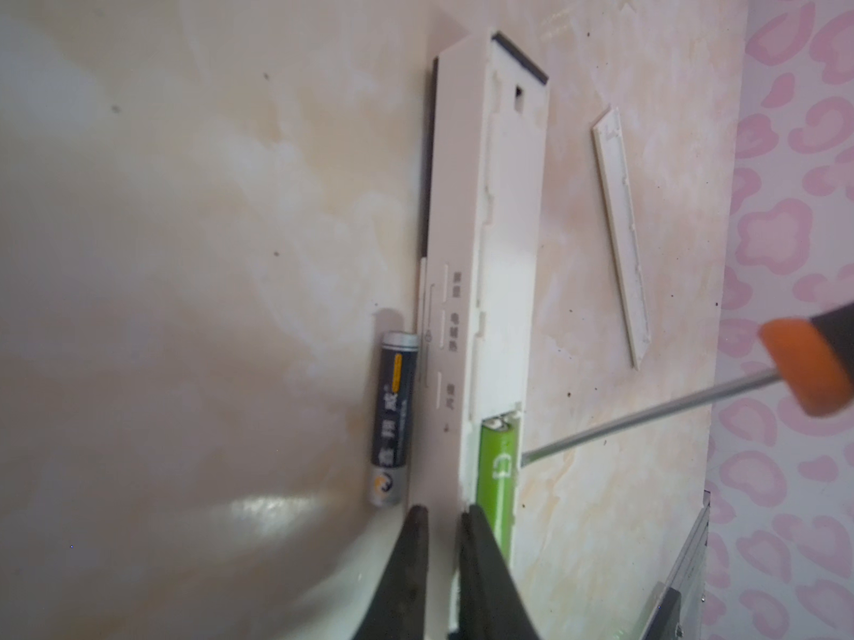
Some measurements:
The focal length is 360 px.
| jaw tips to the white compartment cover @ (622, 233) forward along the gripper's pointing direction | 14.3 centimeters |
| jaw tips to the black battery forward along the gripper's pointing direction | 1.3 centimeters |
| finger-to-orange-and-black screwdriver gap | 8.6 centimeters |
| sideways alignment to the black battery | left by 1.2 centimeters |
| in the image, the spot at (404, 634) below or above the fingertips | below |
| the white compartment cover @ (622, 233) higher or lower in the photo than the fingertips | higher |
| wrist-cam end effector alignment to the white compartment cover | right by 10.6 centimeters and up by 3.7 centimeters |
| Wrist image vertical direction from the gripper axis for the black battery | up |
